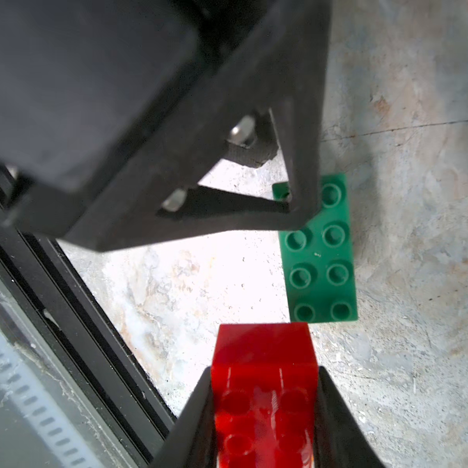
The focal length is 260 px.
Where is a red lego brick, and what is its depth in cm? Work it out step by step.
Position in the image: (263, 371)
Endpoints: (213, 395), (315, 395)
Apparent size = 315 - 213 = 102 px
Real size ≈ 3.0 cm
Depth = focal length * real size / apparent size = 260 * 3.0 / 102 = 7.6 cm
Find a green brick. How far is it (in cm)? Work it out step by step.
Position in the image: (318, 247)
Endpoints: (281, 253), (351, 246)
Apparent size = sqrt((351 - 281)^2 + (253 - 246)^2) = 70 px
Real size ≈ 3.1 cm
Depth = focal length * real size / apparent size = 260 * 3.1 / 70 = 11.5 cm
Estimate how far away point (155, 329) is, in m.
0.190
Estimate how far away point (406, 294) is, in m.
0.157
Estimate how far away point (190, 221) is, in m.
0.070
